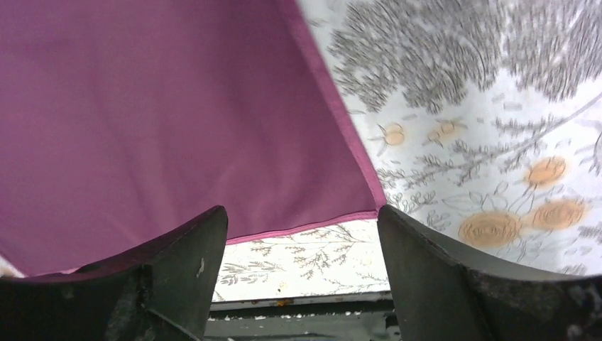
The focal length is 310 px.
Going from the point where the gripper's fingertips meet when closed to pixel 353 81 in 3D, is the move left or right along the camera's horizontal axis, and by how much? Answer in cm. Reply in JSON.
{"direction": "right", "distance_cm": 2.9}

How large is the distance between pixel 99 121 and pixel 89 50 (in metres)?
0.053

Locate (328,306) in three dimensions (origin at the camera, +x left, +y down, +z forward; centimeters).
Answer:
(-2.5, 13.8, 32.0)

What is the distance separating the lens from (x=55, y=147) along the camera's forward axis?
0.245 metres

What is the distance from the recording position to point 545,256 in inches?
8.82

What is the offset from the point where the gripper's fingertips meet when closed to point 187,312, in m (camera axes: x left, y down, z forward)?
(0.037, 0.027, -0.051)

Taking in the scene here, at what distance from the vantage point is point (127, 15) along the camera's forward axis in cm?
16.9

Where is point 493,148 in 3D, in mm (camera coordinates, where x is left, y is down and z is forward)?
(-112, -15, 180)

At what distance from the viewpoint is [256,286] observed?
1.049 feet

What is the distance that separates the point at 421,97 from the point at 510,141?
0.059m

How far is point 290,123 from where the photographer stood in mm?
194

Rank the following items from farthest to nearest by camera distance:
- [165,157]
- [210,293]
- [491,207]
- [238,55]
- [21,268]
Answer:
1. [21,268]
2. [165,157]
3. [491,207]
4. [238,55]
5. [210,293]

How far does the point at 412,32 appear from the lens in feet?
0.492

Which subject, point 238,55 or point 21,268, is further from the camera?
point 21,268

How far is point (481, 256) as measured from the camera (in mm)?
85

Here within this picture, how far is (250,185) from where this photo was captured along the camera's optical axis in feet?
0.761

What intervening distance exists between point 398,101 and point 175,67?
0.133 m

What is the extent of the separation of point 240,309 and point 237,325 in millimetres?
40

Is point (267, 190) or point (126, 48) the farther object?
point (267, 190)

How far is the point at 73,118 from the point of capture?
22.4 centimetres

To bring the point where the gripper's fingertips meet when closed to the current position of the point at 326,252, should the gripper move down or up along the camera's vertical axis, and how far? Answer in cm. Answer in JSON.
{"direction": "down", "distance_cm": 4.9}

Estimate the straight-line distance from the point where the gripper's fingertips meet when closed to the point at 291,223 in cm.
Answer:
10.4

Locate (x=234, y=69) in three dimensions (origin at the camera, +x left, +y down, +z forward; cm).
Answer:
(4.0, -6.1, 17.8)

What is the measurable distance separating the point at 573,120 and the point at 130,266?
0.212 m

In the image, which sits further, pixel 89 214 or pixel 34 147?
pixel 89 214

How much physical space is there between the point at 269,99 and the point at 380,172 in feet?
0.283

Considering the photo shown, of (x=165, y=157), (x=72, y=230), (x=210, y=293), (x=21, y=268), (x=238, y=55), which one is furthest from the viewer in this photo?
(x=21, y=268)
